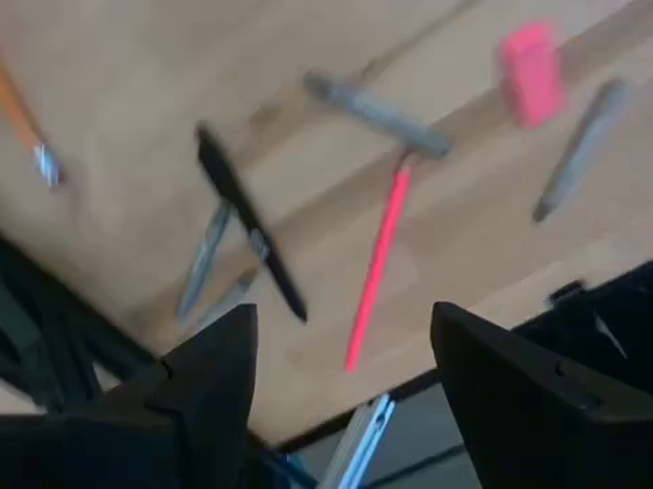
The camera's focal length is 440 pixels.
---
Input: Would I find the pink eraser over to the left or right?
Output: right
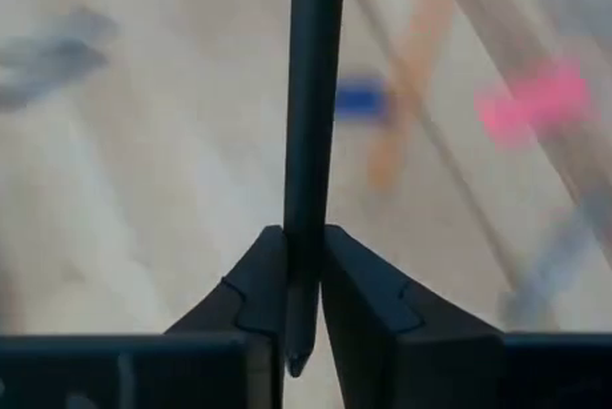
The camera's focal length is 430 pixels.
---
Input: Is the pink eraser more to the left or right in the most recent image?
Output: right
